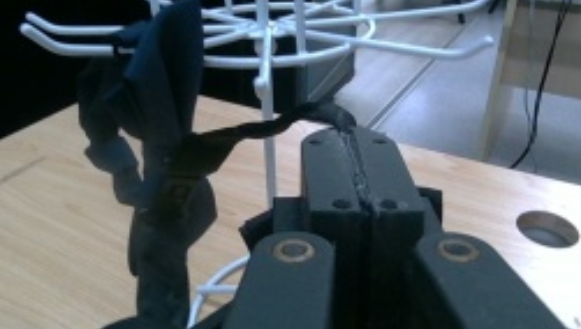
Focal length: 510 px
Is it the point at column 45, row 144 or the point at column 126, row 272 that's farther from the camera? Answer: the point at column 45, row 144
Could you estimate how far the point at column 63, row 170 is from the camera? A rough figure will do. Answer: approximately 50 cm
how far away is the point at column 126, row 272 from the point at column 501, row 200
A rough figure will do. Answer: approximately 33 cm
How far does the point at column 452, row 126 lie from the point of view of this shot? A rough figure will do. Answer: approximately 193 cm
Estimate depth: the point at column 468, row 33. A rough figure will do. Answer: approximately 293 cm
